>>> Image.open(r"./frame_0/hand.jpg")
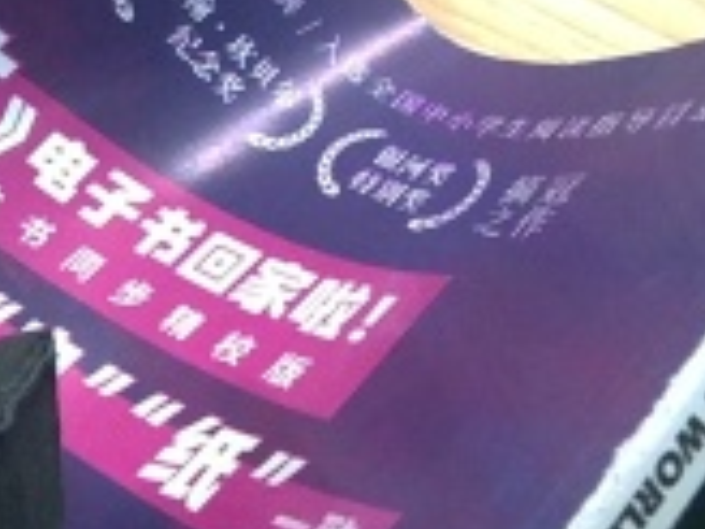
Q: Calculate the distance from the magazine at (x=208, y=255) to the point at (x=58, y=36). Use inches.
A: 1.6 inches
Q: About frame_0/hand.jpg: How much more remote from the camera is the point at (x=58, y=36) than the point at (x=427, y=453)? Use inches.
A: 2.2 inches
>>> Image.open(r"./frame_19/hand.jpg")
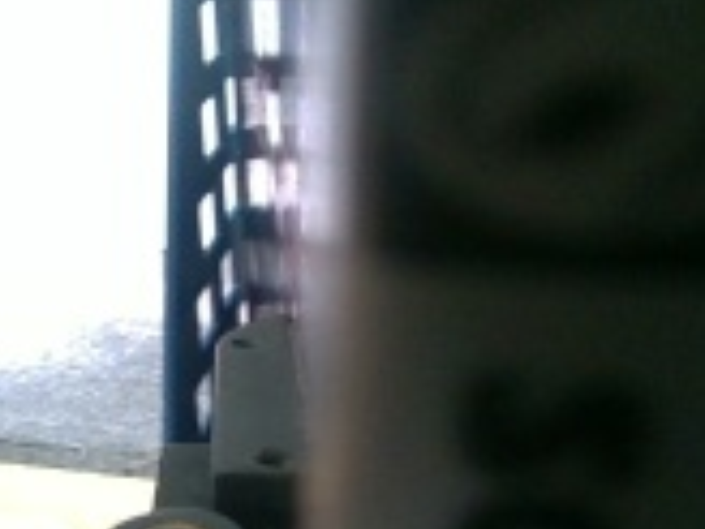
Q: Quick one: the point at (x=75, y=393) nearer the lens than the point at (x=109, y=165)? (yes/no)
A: yes
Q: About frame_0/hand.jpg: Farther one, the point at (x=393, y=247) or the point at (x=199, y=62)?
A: the point at (x=199, y=62)
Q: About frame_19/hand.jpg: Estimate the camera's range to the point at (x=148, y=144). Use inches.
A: 68.5 inches
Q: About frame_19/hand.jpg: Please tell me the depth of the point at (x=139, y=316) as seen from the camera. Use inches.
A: 67.5 inches
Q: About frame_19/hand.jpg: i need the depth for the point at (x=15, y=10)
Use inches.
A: 64.9 inches
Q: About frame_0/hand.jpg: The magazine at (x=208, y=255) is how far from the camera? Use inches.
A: 5.2 inches
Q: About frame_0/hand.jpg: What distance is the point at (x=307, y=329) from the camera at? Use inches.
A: 4.2 inches
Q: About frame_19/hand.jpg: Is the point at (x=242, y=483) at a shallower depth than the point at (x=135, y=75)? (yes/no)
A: yes
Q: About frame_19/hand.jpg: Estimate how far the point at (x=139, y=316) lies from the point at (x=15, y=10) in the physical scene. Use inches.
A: 23.2 inches
